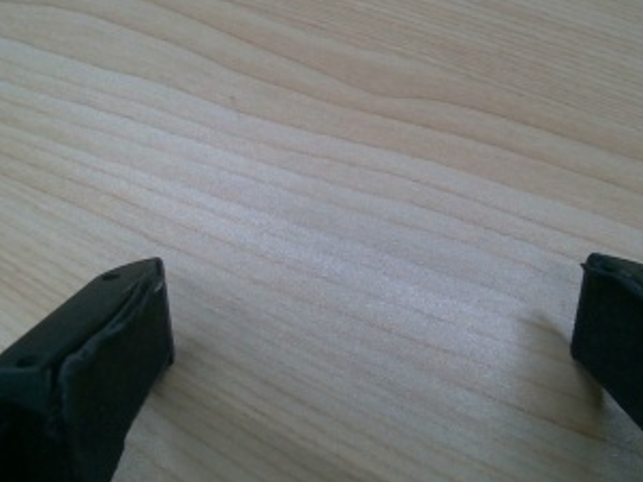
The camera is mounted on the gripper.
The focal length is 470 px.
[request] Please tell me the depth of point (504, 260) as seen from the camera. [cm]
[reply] 11.0 centimeters, roughly.
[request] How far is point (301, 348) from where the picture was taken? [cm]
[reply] 10.1 centimeters, roughly.
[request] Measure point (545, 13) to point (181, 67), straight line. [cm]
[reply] Around 11.9 centimeters, point to point.
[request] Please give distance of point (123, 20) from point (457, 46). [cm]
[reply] Roughly 10.8 centimeters.
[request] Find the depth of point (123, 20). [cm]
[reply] Looks like 15.3 centimeters.
